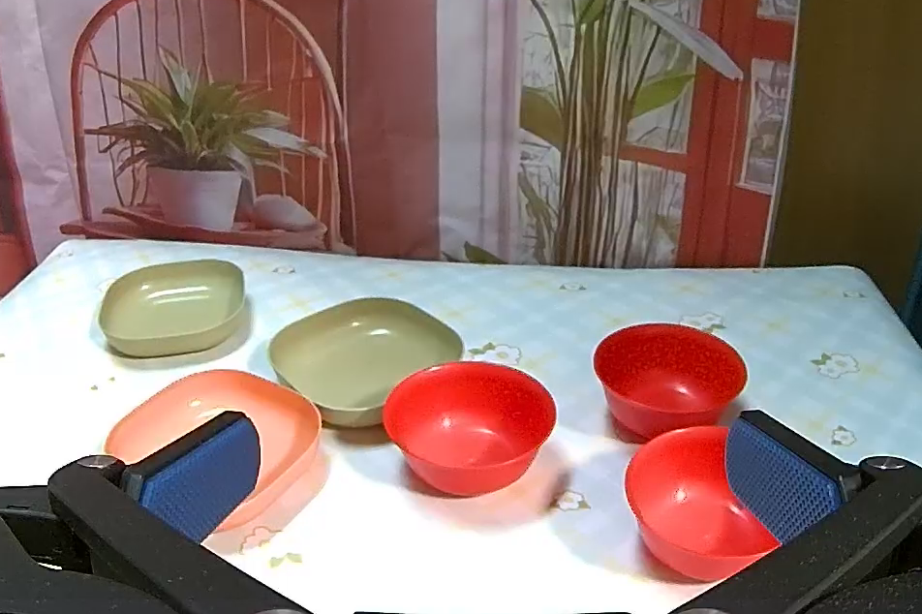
Input: Does the red bowl at pixel [470, 423] measure narrower than 20 cm? Answer yes or no.
Output: Yes
Input: For the orange plate at pixel [287, 423] to reach the small green plate at pixel [185, 305], which vertical direction in the image does it need to move?
Output: Up
Input: To get the small green plate at pixel [185, 305] onto the red bowl at pixel [470, 423], is the required image direction down or up?
Output: Down
Input: Is the orange plate at pixel [287, 423] positioned on the right or on the left of the red bowl at pixel [470, 423], as seen in the image?
Output: Left
Input: Must the small green plate at pixel [185, 305] go left or right to be in the horizontal centre of the picture?
Output: Right
